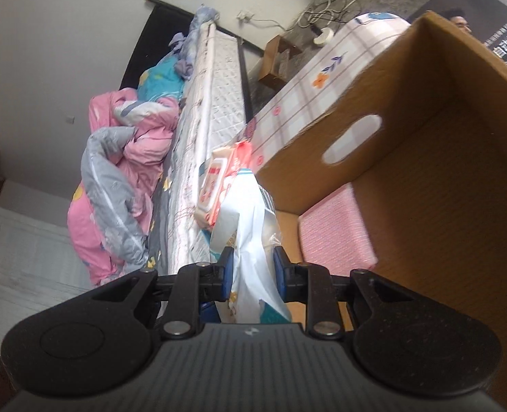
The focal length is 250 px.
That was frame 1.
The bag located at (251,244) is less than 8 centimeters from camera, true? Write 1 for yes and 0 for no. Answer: 0
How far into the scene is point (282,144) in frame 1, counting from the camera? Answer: That's 43.1 centimeters.
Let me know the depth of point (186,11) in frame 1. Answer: Looks like 126.3 centimeters.
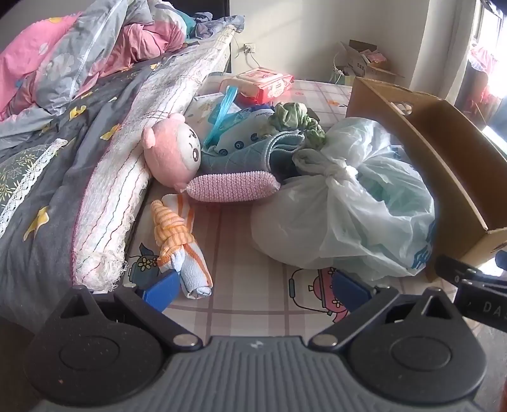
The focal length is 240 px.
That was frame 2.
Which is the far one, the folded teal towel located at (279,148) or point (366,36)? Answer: Point (366,36) is more distant.
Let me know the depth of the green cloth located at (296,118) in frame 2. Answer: I'd estimate 27.5 centimeters.
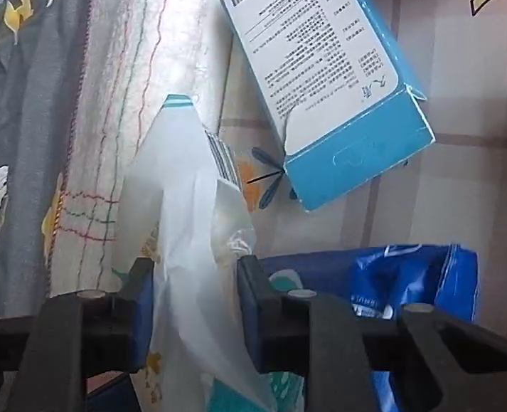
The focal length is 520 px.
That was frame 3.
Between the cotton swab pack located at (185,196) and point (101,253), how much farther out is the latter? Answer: My estimate is 14.7 centimeters.
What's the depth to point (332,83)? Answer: 22.5 centimeters, roughly.
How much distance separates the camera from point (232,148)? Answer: Point (232,148) sits about 28.8 centimeters away.
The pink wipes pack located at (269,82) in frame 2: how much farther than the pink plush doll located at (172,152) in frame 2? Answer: Something like 20.8 centimeters.
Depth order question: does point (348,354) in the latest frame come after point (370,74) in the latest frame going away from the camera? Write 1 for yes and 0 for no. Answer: 0
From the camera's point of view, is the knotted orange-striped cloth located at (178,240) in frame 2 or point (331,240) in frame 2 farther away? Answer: The knotted orange-striped cloth located at (178,240) in frame 2 is further.
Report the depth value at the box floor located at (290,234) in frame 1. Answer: It's 30.6 centimeters away.
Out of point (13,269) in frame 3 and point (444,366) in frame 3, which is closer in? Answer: Closer: point (444,366) in frame 3
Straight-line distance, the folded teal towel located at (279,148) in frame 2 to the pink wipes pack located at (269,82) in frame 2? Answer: Around 30.5 centimeters, point to point.
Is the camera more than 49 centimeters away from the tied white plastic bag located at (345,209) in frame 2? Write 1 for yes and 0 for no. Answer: 0
